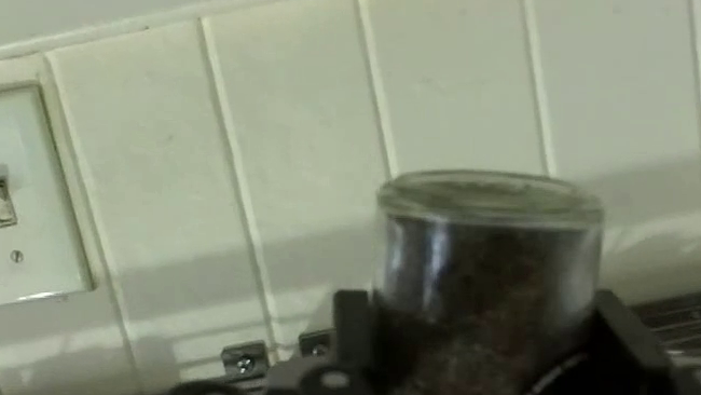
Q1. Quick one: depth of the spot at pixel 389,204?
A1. 14.8 cm

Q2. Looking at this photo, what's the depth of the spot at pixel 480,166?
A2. 42.8 cm

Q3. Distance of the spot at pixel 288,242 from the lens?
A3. 43.5 cm

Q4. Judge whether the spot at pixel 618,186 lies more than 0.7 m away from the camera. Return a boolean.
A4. False

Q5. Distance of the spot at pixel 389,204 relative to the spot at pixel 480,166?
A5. 28.7 cm

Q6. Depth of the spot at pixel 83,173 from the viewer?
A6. 42.9 cm

